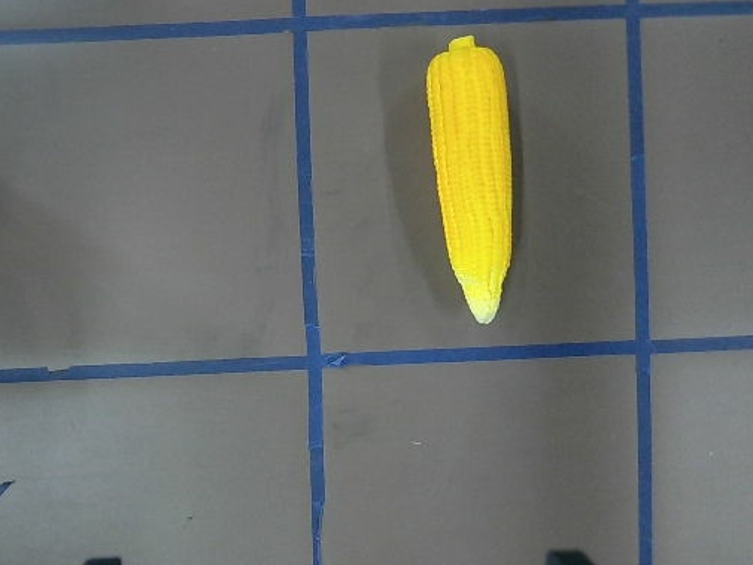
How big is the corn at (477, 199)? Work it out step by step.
Real size: about 18.7 cm
Endpoints: (460, 38), (491, 320)
Apparent size = sqrt((491 - 460)^2 + (320 - 38)^2) = 284 px
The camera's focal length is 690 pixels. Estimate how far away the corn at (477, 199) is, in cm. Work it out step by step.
Distance = focal length * real size / apparent size = 690 * 18.7 / 284 = 45.4 cm
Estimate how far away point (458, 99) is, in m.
0.44
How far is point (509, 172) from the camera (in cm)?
45.2
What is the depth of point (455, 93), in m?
0.44
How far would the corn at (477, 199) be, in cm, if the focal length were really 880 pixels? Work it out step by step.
Distance = focal length * real size / apparent size = 880 * 18.7 / 284 = 57.9 cm
